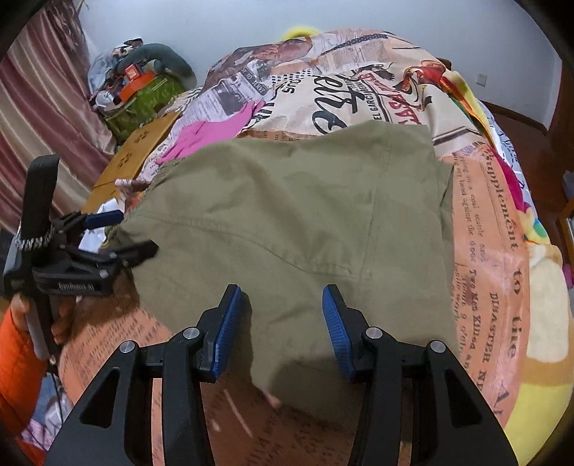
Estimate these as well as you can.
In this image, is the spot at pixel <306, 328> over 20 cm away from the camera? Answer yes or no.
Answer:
no
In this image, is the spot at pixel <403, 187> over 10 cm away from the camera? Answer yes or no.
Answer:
yes
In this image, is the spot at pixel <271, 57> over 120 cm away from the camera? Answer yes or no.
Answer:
no
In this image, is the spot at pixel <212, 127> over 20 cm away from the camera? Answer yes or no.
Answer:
yes
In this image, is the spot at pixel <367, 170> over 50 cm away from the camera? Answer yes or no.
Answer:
no
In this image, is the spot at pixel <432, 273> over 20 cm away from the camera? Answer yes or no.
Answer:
no
